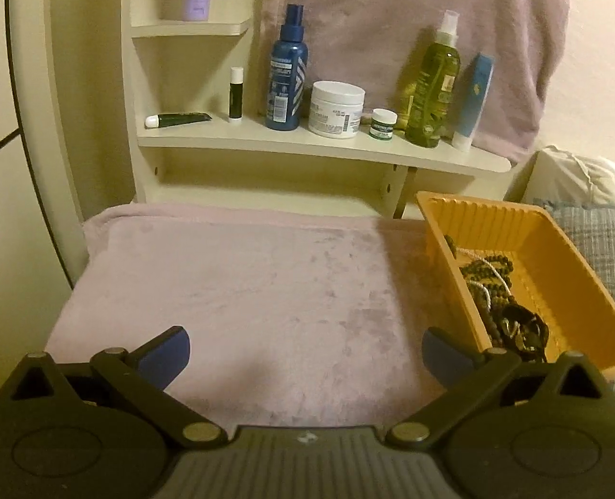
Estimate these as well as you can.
How far is point [320, 37] from where the picture was taken?
Answer:
36.1 centimetres
Estimate how far the white jar at [338, 108] lies from the orange tray at [579, 284] in the physical scene.
Answer:
34.5 centimetres
i need the depth for the cream shelf at [316, 143]
Answer:
38.2 centimetres
how far away is the pink towel at [411, 12] from the camera in this shot
Answer:
33.9 centimetres
I'd like the distance from the camera to the orange tray at [579, 284].
Answer:
32.2 centimetres
If I drew a straight line from the green bottle at [433, 88] to the pink plush cloth at [245, 299], how long would it be?
Answer:
31.5 centimetres
How far is the blue spray bottle at [286, 78] from the pink towel at [411, 12]?
Answer:
17.3 centimetres
